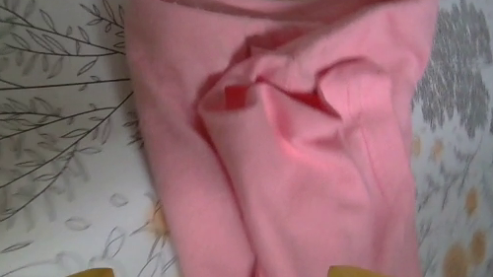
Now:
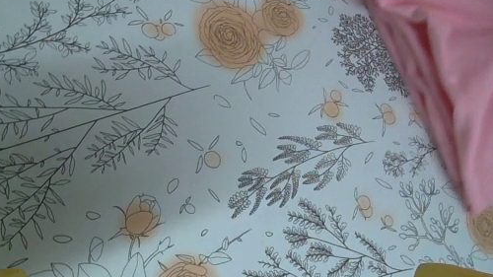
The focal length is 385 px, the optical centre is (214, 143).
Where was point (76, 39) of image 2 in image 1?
out of view
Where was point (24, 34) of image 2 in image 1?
out of view
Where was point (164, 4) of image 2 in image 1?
out of view
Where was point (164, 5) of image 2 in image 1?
out of view
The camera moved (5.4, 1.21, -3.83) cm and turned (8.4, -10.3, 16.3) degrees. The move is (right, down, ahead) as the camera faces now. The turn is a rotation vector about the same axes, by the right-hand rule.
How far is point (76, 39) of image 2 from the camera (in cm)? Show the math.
In image 1: out of view, so can't triangulate
Depth ≈ 18.9 cm
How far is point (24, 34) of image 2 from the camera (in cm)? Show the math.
In image 1: out of view, so can't triangulate
Depth ≈ 18.1 cm
